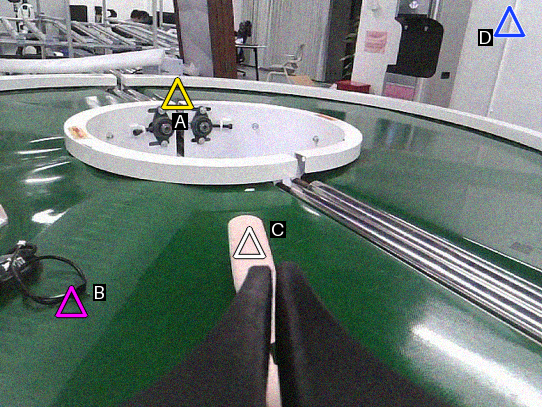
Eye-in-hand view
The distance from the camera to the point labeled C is 40.2 centimetres.
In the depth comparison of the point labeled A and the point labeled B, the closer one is the point labeled B.
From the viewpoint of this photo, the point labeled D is 326.9 centimetres away.
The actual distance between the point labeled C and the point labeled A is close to 124.7 centimetres.
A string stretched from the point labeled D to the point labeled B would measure 380.4 centimetres.
